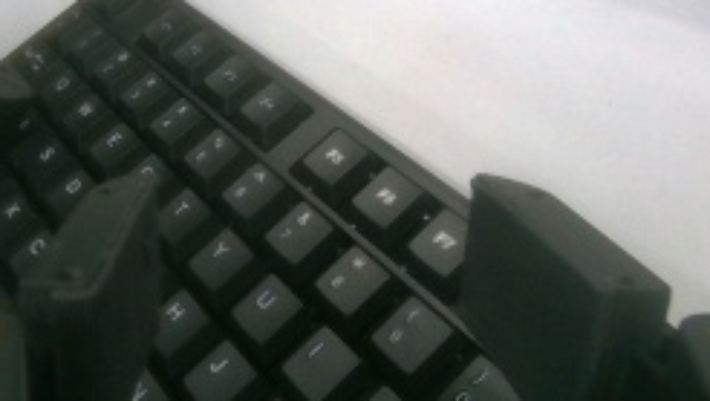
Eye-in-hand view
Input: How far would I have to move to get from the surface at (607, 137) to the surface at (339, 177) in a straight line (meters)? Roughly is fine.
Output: 0.08 m.
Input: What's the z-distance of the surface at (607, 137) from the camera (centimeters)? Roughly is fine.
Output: 19 cm.
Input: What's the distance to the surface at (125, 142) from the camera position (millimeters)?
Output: 184 mm.
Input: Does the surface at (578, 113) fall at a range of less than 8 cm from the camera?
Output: No.
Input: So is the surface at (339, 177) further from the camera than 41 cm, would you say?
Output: No.
